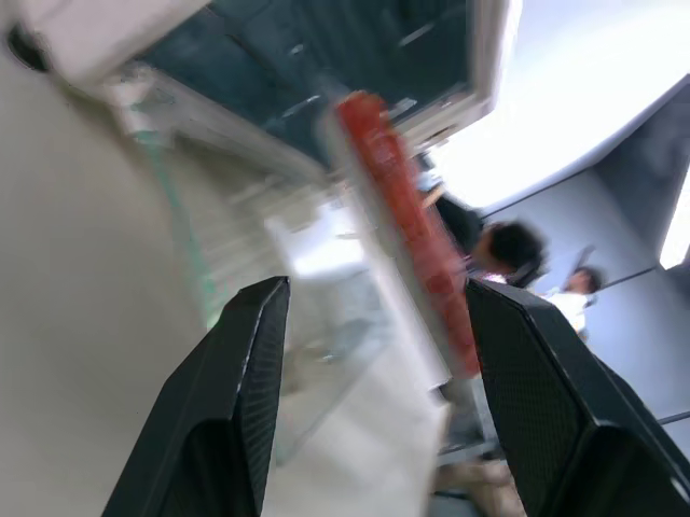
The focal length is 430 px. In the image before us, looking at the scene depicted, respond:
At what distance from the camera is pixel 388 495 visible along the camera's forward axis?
0.29 metres

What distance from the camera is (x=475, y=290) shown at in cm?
9.7

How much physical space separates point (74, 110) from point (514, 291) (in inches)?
7.36

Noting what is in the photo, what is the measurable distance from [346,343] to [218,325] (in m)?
0.26

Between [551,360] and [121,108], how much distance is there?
0.18m

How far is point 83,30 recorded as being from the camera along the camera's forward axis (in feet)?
0.48

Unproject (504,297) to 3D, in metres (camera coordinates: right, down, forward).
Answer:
(0.031, 0.007, 0.082)

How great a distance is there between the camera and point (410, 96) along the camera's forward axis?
1.196ft

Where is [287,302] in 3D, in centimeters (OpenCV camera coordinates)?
(-1.4, 1.0, 10.1)

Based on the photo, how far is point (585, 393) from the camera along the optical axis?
5.9 centimetres

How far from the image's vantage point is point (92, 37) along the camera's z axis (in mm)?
148

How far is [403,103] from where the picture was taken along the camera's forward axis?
366mm

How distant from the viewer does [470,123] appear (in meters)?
0.37

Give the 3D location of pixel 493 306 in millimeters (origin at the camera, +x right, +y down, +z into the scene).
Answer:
(30, 9, 86)

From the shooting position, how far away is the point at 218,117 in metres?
0.23

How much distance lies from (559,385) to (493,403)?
2.5 centimetres

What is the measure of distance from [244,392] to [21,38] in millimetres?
178

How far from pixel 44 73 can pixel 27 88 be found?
0.041 feet
